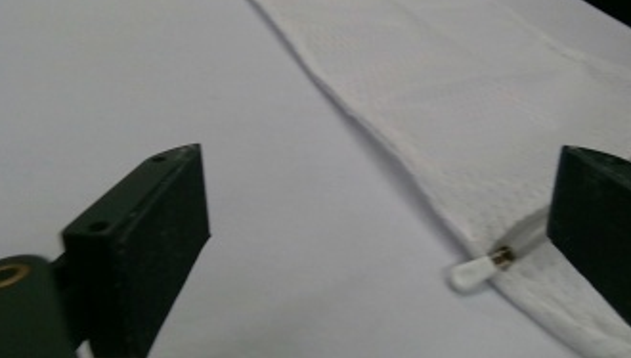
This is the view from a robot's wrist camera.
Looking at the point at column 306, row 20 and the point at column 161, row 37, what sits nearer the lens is the point at column 161, row 37.
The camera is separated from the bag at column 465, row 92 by 296 mm.
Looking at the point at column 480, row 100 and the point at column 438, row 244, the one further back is the point at column 480, row 100.
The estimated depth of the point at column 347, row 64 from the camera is 291 mm.
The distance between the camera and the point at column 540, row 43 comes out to 388 mm.
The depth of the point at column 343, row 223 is 197 mm.
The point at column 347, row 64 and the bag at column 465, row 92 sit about 90 mm from each other.
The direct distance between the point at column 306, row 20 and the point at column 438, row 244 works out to 210 mm.
